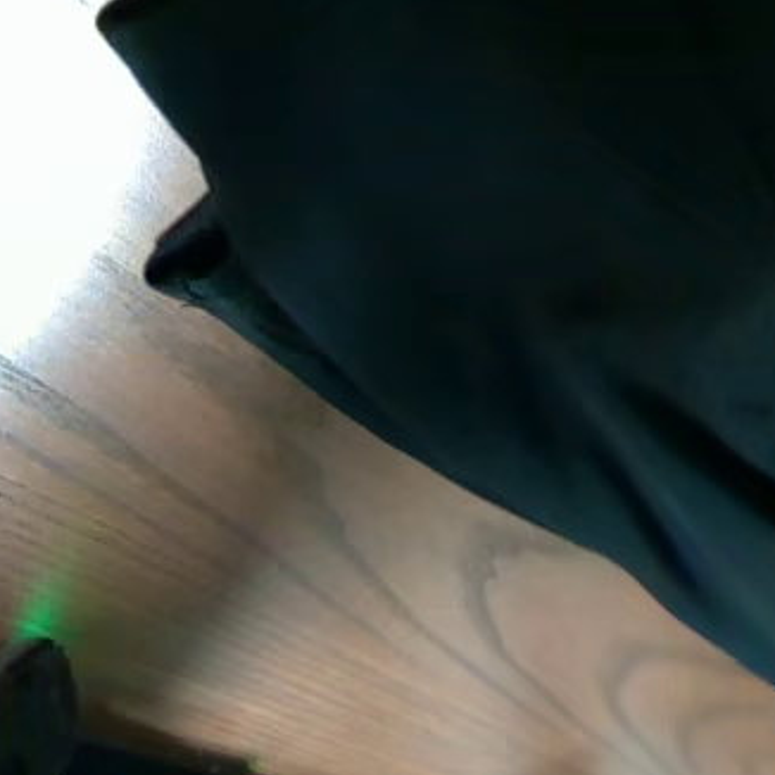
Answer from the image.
Aligning the TCP with the dark fabric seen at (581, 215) requires a shift to the right.
Relative to where the jaws point in the wrist view, the dark fabric is 0.044 metres up.
The dark fabric lies ahead of the gripper tips, along the gripper axis, by 0.057 metres.
